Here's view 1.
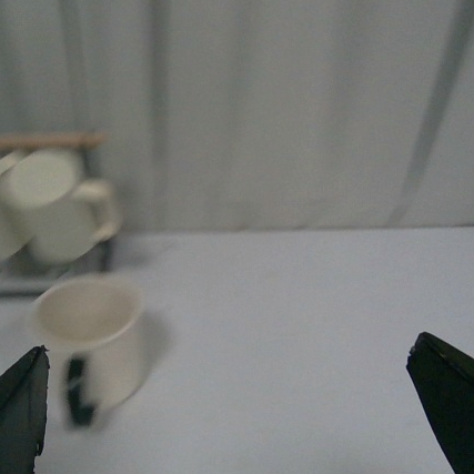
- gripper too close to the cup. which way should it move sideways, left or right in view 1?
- Right.
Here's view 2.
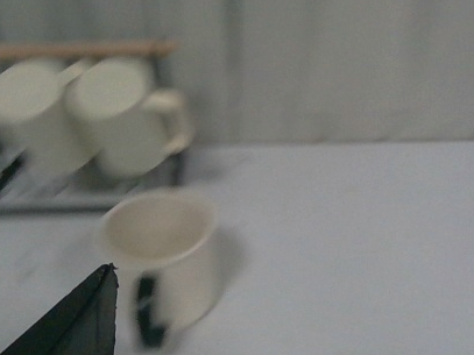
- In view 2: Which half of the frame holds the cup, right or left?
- Left.
